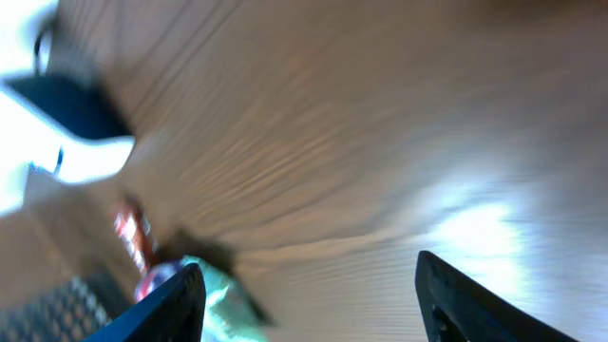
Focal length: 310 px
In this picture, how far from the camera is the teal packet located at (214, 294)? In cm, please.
Roughly 31.7 centimetres.
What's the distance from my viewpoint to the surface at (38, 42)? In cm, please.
Roughly 35.6 centimetres.
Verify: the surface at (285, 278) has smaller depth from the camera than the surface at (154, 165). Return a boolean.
True
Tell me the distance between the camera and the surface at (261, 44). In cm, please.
Roughly 20.1 centimetres.
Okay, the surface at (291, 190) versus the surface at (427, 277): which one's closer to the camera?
The surface at (427, 277).
